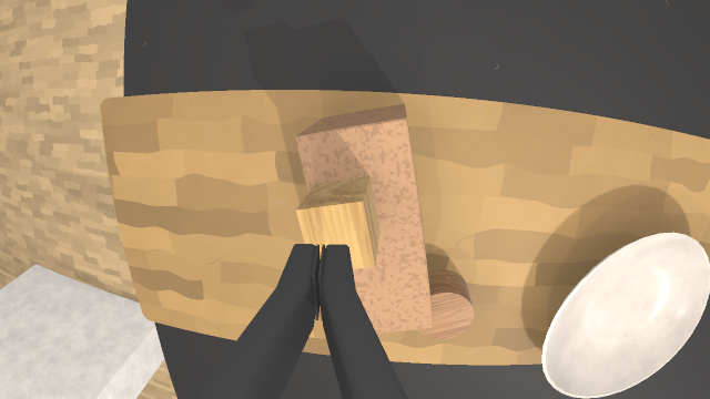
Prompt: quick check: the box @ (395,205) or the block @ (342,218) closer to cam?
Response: The block.

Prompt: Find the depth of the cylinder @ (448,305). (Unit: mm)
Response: 234 mm.

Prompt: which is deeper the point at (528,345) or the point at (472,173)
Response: The point at (528,345).

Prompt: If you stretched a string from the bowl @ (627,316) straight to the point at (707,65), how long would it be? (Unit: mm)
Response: 219 mm.

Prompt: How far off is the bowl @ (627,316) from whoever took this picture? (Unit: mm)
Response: 250 mm.

